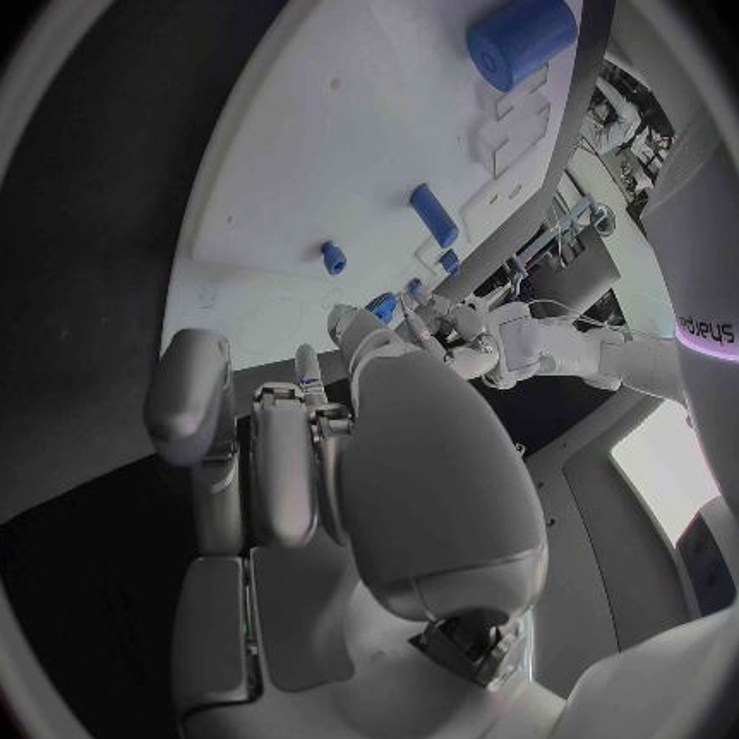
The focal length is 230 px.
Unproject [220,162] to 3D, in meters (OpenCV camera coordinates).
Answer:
(-0.056, -0.064, 0.063)

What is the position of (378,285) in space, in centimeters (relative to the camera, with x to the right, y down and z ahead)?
(1.0, -7.7, 25.8)

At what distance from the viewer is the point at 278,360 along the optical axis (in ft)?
0.797

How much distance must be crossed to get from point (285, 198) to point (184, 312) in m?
0.084

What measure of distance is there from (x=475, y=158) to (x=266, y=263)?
0.184 meters

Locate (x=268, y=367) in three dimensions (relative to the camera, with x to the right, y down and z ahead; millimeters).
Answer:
(-118, -2, 255)

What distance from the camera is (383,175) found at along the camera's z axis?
0.373 feet

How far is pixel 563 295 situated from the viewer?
1159 millimetres

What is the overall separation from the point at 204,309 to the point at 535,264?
6.138 feet

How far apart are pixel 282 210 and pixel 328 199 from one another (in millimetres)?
25

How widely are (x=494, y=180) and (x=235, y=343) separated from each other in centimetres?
28.5

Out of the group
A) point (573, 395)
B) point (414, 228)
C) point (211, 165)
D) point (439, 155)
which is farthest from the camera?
point (573, 395)

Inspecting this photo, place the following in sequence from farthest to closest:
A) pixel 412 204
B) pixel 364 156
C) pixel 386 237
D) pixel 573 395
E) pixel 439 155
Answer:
1. pixel 573 395
2. pixel 386 237
3. pixel 412 204
4. pixel 439 155
5. pixel 364 156

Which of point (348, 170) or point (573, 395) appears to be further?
point (573, 395)

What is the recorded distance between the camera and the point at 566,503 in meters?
1.450

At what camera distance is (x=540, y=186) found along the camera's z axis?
27.3cm

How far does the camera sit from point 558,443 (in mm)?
2035

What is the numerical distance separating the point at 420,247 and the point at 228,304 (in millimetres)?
197

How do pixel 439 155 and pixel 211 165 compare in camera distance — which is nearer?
pixel 211 165

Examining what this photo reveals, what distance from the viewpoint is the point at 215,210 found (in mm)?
72

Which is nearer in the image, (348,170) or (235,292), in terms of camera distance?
(348,170)

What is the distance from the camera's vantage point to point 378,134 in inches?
3.56

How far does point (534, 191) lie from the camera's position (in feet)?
0.898
